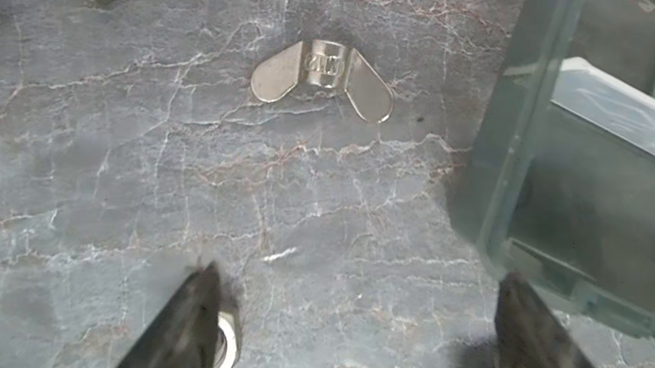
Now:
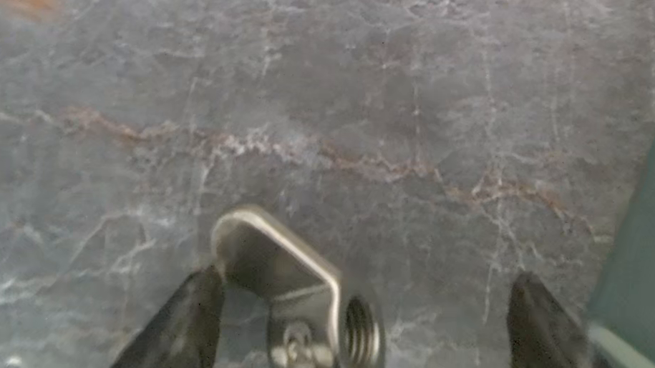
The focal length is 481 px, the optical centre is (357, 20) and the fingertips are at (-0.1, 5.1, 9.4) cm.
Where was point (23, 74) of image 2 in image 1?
out of view
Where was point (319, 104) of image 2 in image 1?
out of view
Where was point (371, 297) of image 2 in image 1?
[378, 65]
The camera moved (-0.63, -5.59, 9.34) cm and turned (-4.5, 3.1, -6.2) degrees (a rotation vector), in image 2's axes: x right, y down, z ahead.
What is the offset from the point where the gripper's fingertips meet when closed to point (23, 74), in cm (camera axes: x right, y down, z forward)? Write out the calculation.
Same point in image 1: out of view, so can't triangulate
Estimated depth ≈ 9.3 cm
Right of the camera = (x − centre x) × depth / focal length = (23 − 357) × 9.3 / 481 = -6.5 cm
Down from the camera = (y − centre y) × depth / focal length = (74 − 20) × 9.3 / 481 = 1.0 cm
From the fingertips = (right, down, depth) − fingertips = (-6.5, 1.0, 9.3) − (-0.1, 5.1, 9.4) = (-6.4, -4.1, -0.1) cm
Would the fingertips close on that exact spot? no
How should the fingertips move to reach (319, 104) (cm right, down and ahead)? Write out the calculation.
Same point in image 1: out of view, so can't triangulate
Estimated depth ≈ 10.7 cm
Right of the camera = (x − centre x) × depth / focal length = (319 − 357) × 10.7 / 481 = -0.8 cm
Down from the camera = (y − centre y) × depth / focal length = (104 − 20) × 10.7 / 481 = 1.9 cm
From the fingertips = (right, down, depth) − fingertips = (-0.8, 1.9, 10.7) − (-0.1, 5.1, 9.4) = (-0.7, -3.2, 1.3) cm
Would the fingertips close on that exact spot? no
